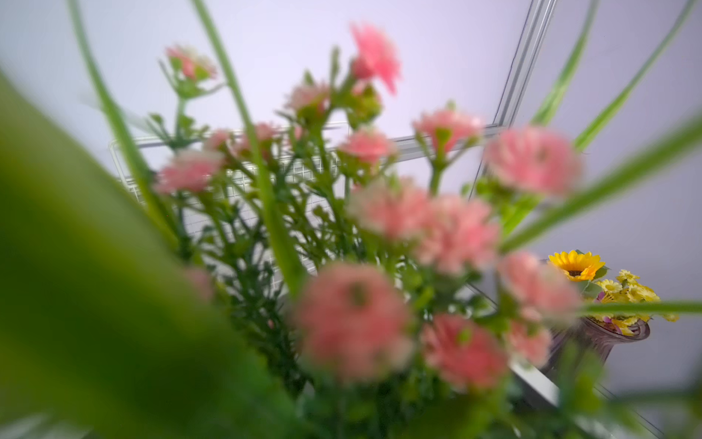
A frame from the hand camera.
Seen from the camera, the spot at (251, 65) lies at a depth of 11.8 inches.
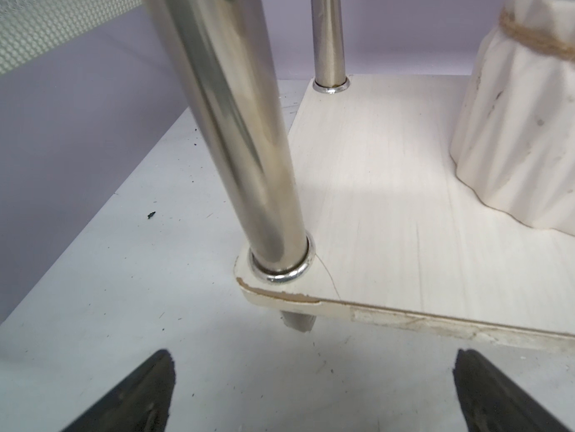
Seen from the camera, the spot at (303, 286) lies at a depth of 4.7 inches.
